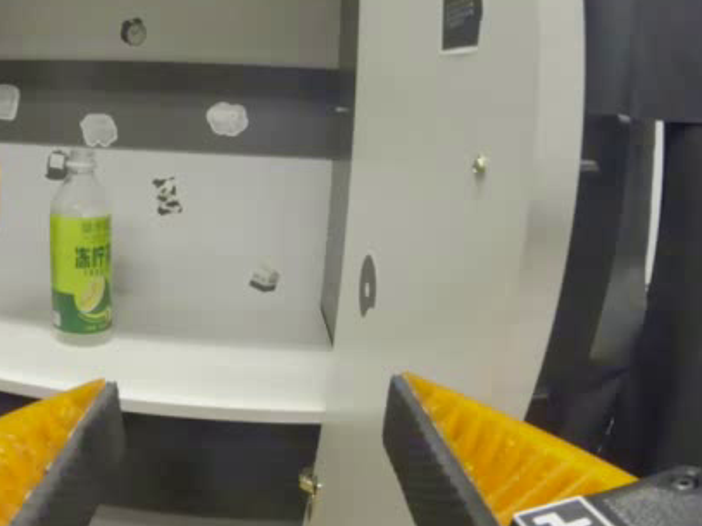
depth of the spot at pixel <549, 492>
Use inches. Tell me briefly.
Somewhere near 3.9 inches.
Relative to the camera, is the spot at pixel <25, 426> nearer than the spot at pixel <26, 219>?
yep
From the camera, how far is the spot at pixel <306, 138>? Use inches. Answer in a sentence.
That's 23.8 inches.
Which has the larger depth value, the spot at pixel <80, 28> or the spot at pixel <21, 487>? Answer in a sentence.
The more distant is the spot at pixel <80, 28>.
